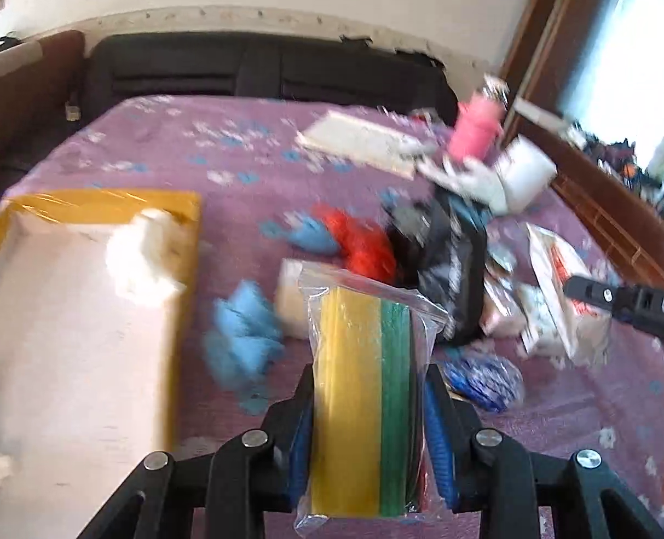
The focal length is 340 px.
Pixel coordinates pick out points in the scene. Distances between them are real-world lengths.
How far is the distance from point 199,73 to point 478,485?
1605 millimetres

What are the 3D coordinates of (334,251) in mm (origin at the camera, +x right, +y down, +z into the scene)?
(2, -16, 300)

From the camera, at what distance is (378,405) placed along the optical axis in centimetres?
9.8

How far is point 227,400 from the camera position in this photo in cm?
19.0

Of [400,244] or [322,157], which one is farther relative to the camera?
[322,157]

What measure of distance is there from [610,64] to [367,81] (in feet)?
4.03

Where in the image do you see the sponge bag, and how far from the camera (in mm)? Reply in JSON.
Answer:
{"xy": [364, 399], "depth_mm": 98}

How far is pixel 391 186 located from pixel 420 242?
0.20 meters

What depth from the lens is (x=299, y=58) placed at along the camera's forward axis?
4.225ft

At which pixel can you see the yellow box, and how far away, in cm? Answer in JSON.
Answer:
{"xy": [184, 268], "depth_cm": 21.3}

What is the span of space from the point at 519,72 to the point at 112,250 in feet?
6.05

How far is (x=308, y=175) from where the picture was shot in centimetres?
42.1

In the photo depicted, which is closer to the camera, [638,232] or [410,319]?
[410,319]

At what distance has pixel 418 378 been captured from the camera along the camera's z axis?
106 mm

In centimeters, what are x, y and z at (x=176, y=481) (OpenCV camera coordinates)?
(-4.0, 5.0, 6.4)

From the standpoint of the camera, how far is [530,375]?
247 mm

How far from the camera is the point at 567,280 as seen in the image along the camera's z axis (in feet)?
0.65

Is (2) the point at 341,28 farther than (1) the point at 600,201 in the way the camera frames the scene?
Yes

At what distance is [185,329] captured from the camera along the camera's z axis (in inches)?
8.68
